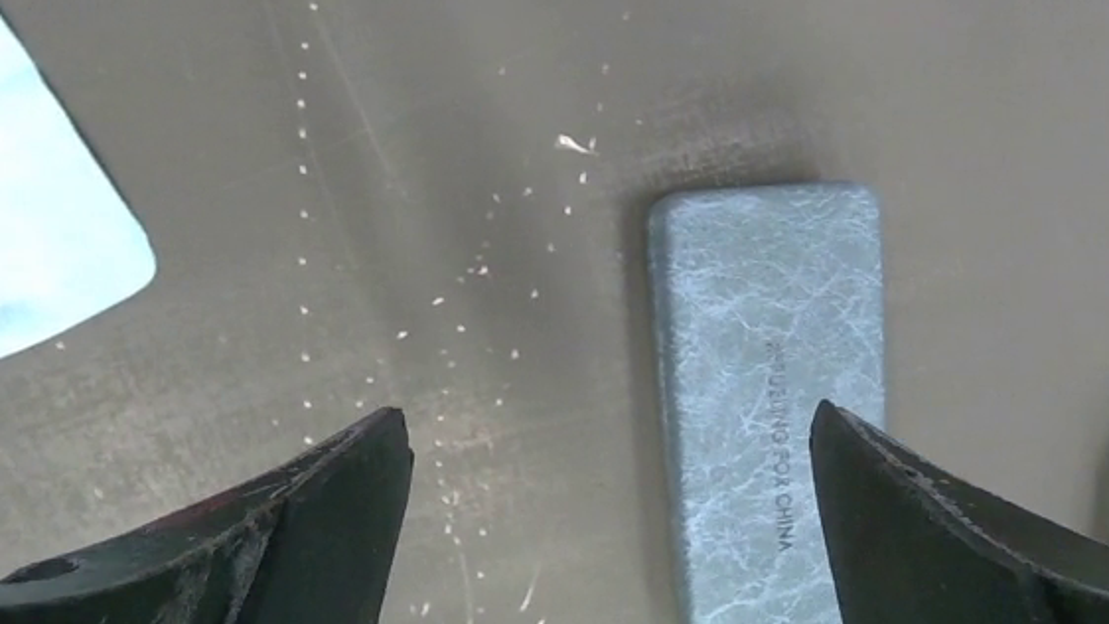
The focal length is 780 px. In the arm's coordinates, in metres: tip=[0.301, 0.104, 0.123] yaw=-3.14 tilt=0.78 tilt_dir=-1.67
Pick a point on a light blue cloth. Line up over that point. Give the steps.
Light blue cloth: pixel (75, 253)
Where the gripper would land: (580, 348)
Error right in the image ≈ -0.153 m
Error up in the image ≈ 0.030 m
Image right, in the arm's axes = (cos(yaw), sin(yaw)) = (cos(-3.14), sin(-3.14)) = (-1.000, -0.002)
Image up, in the arm's axes = (-sin(yaw), cos(yaw)) = (0.002, -1.000)
Move = error right × image right + error up × image up = -0.153 × (-1.000, -0.002) + 0.030 × (0.002, -1.000) = (0.153, -0.030) m
Goal = tip + move = (0.301, 0.104) + (0.153, -0.030) = (0.454, 0.074) m
Distance to move = √(0.153² + (-0.030)²) = 0.156 m
Lined up to begin with (within 0.02 m)? 0.156 ≥ 0.02, so no
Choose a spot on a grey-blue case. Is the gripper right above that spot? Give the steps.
Grey-blue case: pixel (764, 273)
Where the gripper would land: (580, 348)
Error right in the image ≈ 0.052 m
Error up in the image ≈ 0.027 m
Image right, in the arm's axes = (cos(yaw), sin(yaw)) = (cos(-3.14), sin(-3.14)) = (-1.000, -0.002)
Image up, in the arm's axes = (-sin(yaw), cos(yaw)) = (0.002, -1.000)
Move = error right × image right + error up × image up = 0.052 × (-1.000, -0.002) + 0.027 × (0.002, -1.000) = (-0.052, -0.027) m
Goal = tip + move = (0.301, 0.104) + (-0.052, -0.027) = (0.249, 0.077) m
Distance to move = √((-0.052)² + (-0.027)²) = 0.059 m
Lined up (within 0.02 m)? 0.059 ≥ 0.02, so no
